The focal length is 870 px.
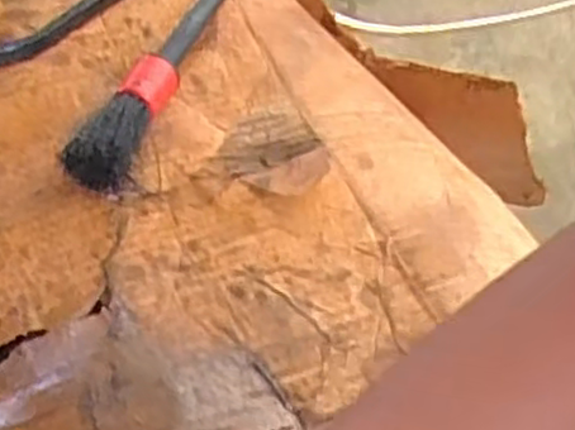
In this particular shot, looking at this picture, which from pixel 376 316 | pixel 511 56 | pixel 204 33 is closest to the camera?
pixel 376 316

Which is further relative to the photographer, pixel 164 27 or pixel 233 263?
pixel 164 27

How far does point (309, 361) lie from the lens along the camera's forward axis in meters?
0.363

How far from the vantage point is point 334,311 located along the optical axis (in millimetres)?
382

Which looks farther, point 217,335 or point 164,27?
point 164,27

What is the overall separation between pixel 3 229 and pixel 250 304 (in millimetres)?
122

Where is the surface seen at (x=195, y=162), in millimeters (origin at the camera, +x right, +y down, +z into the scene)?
(-45, -25, 428)

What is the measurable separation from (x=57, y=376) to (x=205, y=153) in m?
0.141

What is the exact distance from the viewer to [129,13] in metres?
0.490

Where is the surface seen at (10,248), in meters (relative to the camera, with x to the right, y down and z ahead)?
(-0.127, 0.015, 0.395)

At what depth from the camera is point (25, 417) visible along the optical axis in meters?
0.328

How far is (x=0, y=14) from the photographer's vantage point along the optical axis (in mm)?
476

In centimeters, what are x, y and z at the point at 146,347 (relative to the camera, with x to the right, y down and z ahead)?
(-5.8, 5.4, 35.1)

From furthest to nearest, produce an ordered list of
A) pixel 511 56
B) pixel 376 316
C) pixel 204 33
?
pixel 511 56, pixel 204 33, pixel 376 316

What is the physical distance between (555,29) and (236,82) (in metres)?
1.697

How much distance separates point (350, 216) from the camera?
0.416 m

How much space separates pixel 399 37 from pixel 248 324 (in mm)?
1717

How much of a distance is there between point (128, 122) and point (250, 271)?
90 mm

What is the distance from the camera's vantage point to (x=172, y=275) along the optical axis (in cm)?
38.7

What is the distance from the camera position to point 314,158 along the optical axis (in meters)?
0.436

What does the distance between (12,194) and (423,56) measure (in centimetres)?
163.3

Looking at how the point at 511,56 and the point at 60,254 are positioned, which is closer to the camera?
the point at 60,254

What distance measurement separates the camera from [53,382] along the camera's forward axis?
338 millimetres
